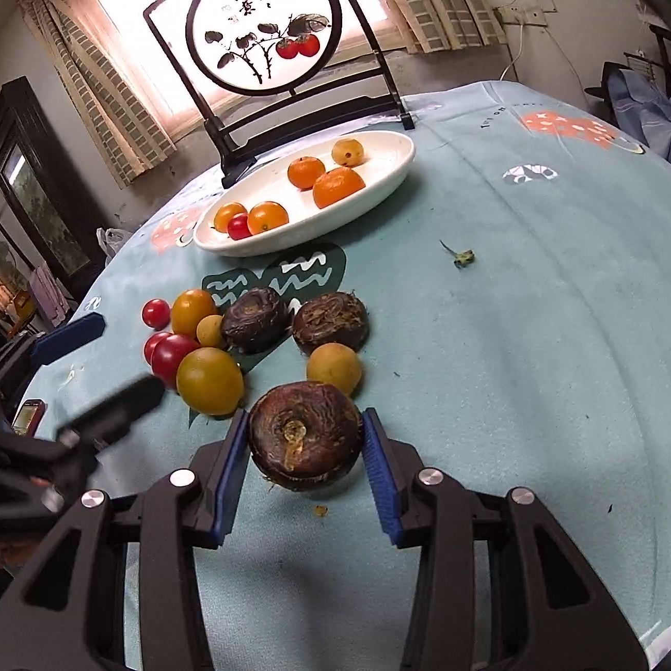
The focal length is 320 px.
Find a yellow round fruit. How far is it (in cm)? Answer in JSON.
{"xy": [210, 381], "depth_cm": 16.4}
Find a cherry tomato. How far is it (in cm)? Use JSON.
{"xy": [156, 310], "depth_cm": 28.0}
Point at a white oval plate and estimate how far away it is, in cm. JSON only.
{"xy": [390, 152], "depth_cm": 30.6}
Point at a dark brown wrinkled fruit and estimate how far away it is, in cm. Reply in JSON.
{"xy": [305, 427], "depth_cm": 10.4}
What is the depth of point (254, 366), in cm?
19.9
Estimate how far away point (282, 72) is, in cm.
41.5
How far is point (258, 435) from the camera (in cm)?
10.6
